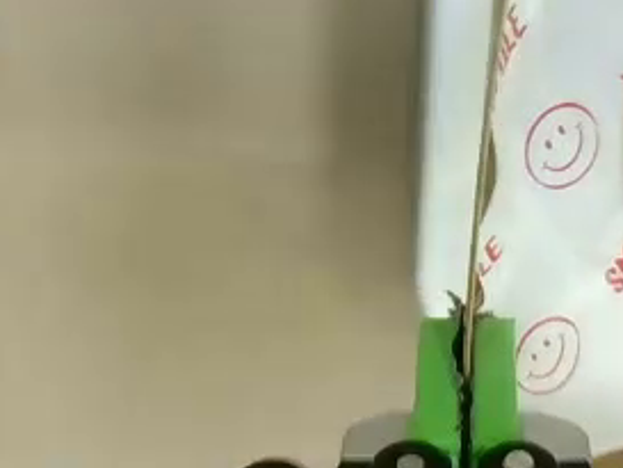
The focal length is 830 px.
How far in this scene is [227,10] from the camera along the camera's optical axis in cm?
29.5

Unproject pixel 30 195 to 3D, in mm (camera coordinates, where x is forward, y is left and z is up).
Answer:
(311, 110, 13)

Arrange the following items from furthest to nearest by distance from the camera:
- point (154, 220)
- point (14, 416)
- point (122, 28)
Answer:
point (14, 416)
point (154, 220)
point (122, 28)

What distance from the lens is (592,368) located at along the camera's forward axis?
7.11 inches

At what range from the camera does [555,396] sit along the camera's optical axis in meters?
0.180

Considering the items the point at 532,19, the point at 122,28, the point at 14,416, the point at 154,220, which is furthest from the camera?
the point at 14,416

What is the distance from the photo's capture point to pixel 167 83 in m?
0.302

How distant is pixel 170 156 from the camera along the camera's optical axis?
1.022 ft

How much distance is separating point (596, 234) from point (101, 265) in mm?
212

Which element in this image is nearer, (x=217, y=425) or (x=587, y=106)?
(x=587, y=106)

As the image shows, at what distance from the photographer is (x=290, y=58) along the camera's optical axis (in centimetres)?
30.4

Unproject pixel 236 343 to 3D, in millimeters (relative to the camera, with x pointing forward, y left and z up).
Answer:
(343, 32, -46)

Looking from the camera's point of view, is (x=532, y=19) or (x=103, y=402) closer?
(x=532, y=19)

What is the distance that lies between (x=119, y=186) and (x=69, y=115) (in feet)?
0.109

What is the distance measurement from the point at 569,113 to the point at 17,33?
212 mm

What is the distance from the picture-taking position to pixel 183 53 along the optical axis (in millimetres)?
298

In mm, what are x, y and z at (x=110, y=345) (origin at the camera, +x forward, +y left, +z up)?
(337, 84, -47)

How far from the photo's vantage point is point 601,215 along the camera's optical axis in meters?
0.169

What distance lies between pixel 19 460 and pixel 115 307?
9.3 centimetres

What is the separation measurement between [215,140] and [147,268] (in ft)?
0.193

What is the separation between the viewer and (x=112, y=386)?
13.56 inches

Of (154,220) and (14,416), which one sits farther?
(14,416)

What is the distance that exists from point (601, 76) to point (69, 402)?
270 mm
